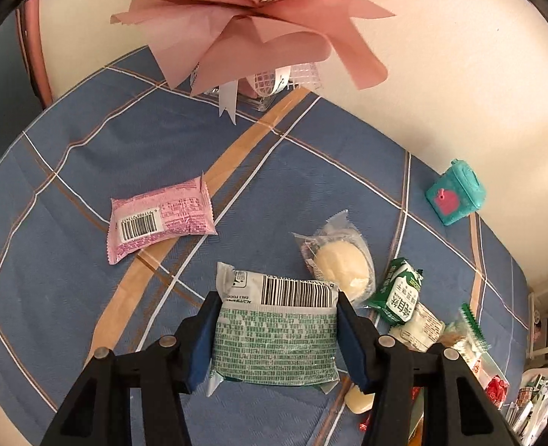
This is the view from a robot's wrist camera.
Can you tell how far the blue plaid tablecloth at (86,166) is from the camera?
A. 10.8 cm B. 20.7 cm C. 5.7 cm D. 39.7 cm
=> B. 20.7 cm
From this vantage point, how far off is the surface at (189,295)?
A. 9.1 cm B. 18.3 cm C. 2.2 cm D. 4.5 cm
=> B. 18.3 cm
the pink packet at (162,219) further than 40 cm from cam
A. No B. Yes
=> A. No
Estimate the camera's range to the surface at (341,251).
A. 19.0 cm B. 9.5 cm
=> A. 19.0 cm
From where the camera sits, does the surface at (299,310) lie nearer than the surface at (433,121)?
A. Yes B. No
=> A. Yes
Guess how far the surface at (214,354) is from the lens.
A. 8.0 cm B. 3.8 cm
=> A. 8.0 cm
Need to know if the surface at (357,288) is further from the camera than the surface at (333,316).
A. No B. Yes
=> B. Yes
